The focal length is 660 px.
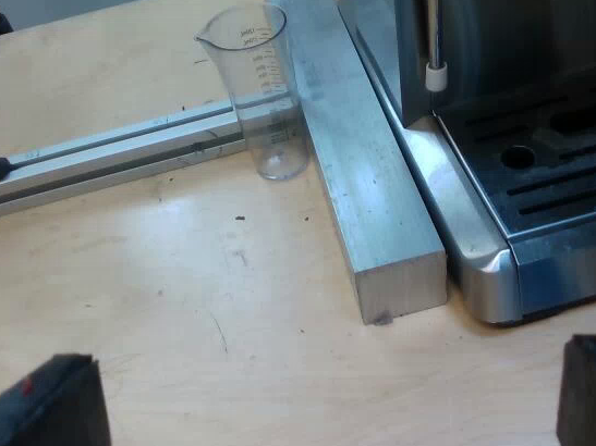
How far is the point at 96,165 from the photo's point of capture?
50.7 cm

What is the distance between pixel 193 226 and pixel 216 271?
49 millimetres

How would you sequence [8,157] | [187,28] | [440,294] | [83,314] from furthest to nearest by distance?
[187,28] → [8,157] → [83,314] → [440,294]

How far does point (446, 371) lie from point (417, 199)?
0.322 feet

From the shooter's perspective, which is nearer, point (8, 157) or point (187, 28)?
point (8, 157)

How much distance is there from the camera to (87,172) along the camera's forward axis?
515mm

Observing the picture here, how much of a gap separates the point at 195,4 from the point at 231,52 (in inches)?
11.91

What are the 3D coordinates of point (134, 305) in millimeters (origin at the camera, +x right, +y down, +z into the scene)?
(-107, 54, 433)

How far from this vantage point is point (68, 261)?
472 mm

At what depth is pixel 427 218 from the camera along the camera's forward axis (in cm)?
36.8

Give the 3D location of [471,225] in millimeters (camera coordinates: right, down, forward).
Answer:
(94, 1, 355)

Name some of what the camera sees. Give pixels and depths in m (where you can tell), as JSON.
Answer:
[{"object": "measuring glass", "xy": [267, 112]}, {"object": "aluminium bar", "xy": [359, 172], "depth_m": 0.403}]

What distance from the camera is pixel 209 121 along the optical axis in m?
0.50

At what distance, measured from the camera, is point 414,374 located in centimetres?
36.1

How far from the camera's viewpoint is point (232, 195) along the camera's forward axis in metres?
0.49

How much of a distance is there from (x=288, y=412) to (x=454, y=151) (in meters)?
0.18

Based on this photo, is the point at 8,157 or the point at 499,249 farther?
the point at 8,157

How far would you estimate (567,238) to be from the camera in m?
0.34
